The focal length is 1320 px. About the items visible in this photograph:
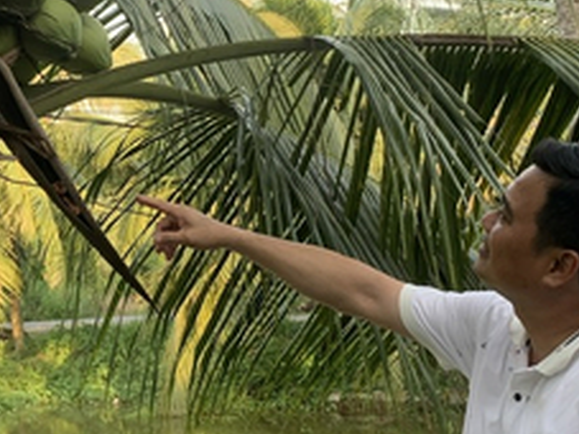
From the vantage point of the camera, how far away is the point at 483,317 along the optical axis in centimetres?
182

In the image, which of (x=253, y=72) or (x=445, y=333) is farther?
(x=253, y=72)

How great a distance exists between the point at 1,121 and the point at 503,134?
3.53 feet

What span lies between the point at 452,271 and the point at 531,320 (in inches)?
26.2

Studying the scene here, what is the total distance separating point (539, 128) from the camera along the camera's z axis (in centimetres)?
251

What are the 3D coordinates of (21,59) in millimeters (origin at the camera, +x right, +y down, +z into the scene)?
(-413, -241, 1999)

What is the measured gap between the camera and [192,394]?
120 inches

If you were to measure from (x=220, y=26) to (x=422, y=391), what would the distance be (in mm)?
1270

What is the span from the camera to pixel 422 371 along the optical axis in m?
2.45

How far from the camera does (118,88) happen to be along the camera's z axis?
2228 mm

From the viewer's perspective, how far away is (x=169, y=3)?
3153mm

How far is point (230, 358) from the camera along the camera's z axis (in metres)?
2.84

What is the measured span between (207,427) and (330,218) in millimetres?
11479

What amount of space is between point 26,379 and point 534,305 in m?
15.6

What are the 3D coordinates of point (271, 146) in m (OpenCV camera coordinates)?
(-0.04, -0.14, 2.60)

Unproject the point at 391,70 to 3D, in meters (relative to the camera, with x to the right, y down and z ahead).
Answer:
(0.17, -0.24, 2.22)

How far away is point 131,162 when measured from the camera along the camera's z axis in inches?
124

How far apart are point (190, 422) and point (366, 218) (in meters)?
0.61

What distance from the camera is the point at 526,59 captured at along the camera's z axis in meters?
2.42
